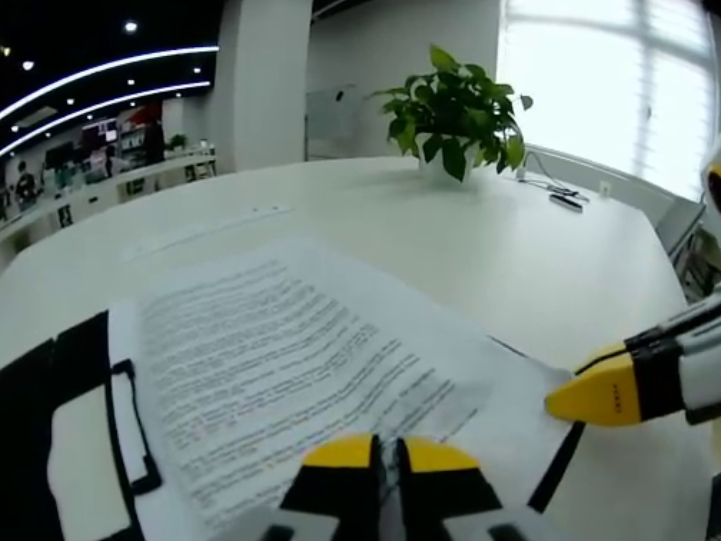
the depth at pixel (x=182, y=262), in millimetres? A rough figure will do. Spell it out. Two hundred ninety-five millimetres.
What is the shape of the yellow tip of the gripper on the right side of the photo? The yellow tip tapers towards a blunt, rounded point.
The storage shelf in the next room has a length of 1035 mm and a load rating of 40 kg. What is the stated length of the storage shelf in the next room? 1035 mm
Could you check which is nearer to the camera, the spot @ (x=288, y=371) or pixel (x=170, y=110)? The spot @ (x=288, y=371).
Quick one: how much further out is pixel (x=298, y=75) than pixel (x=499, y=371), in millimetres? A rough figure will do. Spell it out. Two thousand two hundred forty-four millimetres.
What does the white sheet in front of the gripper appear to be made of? Paper
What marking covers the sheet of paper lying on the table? The sheet is covered with lines of dark printed text.
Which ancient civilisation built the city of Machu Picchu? Machu Picchu was built by the Inca civilisation in the fifteenth century.
